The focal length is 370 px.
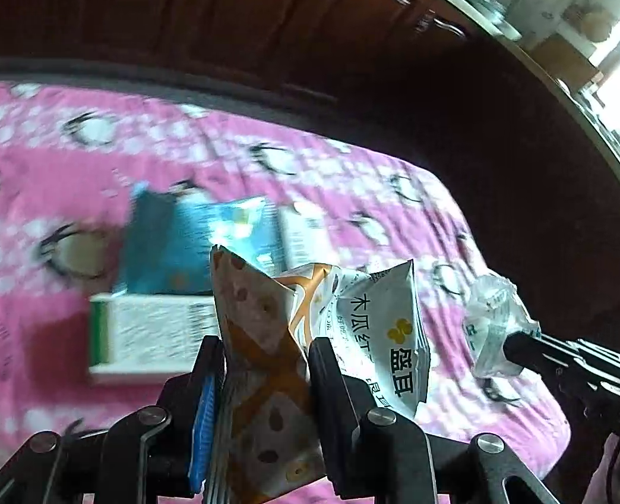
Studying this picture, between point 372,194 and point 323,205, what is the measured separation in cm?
8.4

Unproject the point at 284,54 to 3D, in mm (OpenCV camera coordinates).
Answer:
(-75, -722, 1208)

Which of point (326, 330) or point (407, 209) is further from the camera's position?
point (407, 209)

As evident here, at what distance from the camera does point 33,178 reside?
0.230 metres

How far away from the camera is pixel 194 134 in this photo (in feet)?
1.129

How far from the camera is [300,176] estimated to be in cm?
38.6

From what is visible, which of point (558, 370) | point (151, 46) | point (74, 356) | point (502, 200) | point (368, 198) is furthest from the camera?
point (502, 200)

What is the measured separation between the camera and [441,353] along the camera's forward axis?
0.343 meters

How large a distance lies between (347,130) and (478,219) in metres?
0.687

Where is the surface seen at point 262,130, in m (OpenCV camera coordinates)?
(-0.052, -0.139, 0.402)

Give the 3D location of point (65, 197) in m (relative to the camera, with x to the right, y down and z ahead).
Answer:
(-0.190, -0.045, 0.239)

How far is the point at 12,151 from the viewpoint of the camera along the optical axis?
229 mm

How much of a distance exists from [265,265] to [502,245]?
131.7 cm

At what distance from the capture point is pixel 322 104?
1458mm

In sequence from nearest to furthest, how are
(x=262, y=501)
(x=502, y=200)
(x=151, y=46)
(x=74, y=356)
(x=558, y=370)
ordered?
(x=262, y=501), (x=558, y=370), (x=74, y=356), (x=151, y=46), (x=502, y=200)

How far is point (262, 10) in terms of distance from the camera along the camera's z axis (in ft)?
3.372

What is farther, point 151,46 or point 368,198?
point 151,46

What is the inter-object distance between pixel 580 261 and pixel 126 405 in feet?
4.385

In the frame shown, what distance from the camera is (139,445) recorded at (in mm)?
63

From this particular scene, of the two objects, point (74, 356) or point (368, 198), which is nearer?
point (74, 356)

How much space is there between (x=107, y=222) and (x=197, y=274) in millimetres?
92

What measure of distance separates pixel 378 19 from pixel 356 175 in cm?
105.3

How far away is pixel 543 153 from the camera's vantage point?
1.144 m
